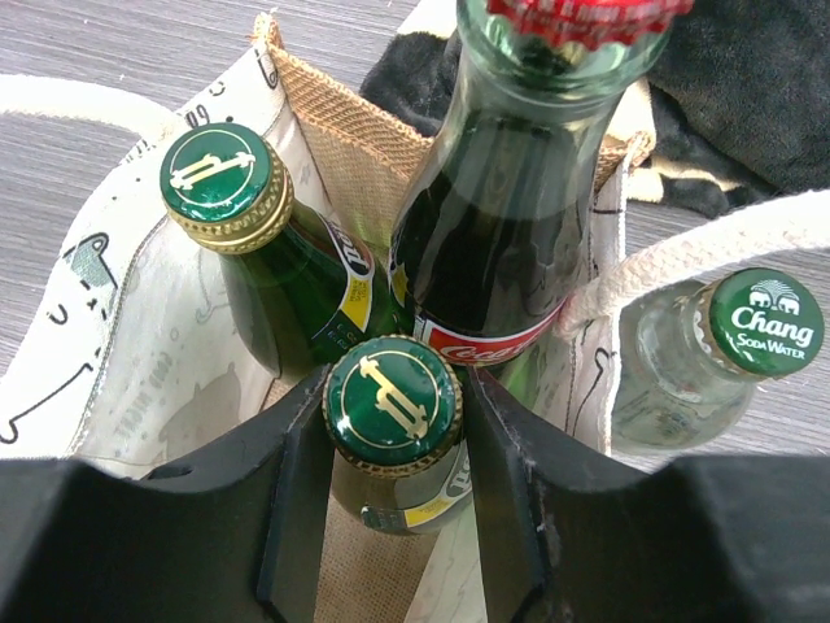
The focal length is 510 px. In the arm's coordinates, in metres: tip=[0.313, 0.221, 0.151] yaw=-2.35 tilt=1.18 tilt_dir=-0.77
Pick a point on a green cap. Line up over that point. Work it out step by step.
Green cap: pixel (393, 395)
Spot straight below the gripper: (400, 378)
Offset right in the picture ≈ 0.000 m
Offset up in the picture ≈ -0.010 m
Picture right, in the arm's axes = (cos(yaw), sin(yaw)) = (cos(-2.35), sin(-2.35)) = (-0.703, -0.711)
Picture up, in the arm's axes = (-sin(yaw), cos(yaw)) = (0.711, -0.703)
Move = offset right × picture right + offset up × picture up = 0.000 × (-0.703, -0.711) + (-0.010) × (0.711, -0.703) = (-0.007, 0.007) m
Goal = tip + move = (0.313, 0.221) + (-0.007, 0.007) = (0.306, 0.228) m
Length of the move = √((-0.007)² + 0.007²) = 0.010 m
Lined up to begin with (within 0.02 m)? 0.010 < 0.02, so yes
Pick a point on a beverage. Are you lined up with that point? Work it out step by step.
Beverage: pixel (306, 286)
Spot straight below the gripper: (400, 378)
Offset right in the picture ≈ -0.027 m
Offset up in the picture ≈ 0.026 m
Picture right, in the arm's axes = (cos(yaw), sin(yaw)) = (cos(-2.35), sin(-2.35)) = (-0.703, -0.711)
Picture up, in the arm's axes = (-sin(yaw), cos(yaw)) = (0.711, -0.703)
Move = offset right × picture right + offset up × picture up = -0.027 × (-0.703, -0.711) + 0.026 × (0.711, -0.703) = (0.037, 0.001) m
Goal = tip + move = (0.313, 0.221) + (0.037, 0.001) = (0.350, 0.222) m
Length of the move = √(0.037² + 0.001²) = 0.037 m
Lined up (within 0.02 m)? 0.037 ≥ 0.02, so no
